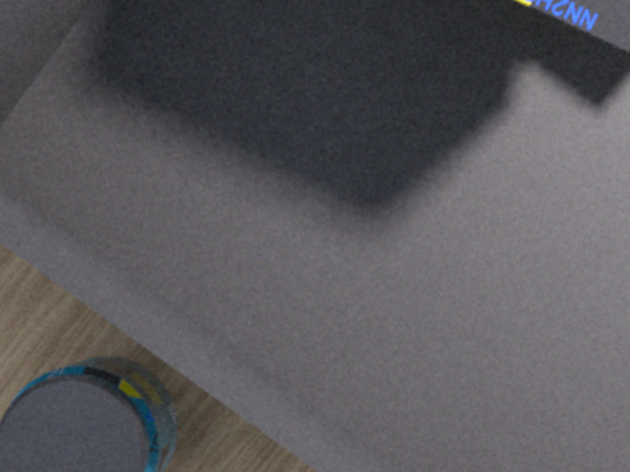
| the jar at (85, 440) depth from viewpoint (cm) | 57.8 |
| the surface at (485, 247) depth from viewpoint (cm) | 67.4 |
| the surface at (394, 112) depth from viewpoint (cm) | 67.6 |
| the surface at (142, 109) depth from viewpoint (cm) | 67.8 |
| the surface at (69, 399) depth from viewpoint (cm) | 57.8 |
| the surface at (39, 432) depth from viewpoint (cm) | 57.8 |
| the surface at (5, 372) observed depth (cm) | 67.9 |
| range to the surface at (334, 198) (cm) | 67.6 |
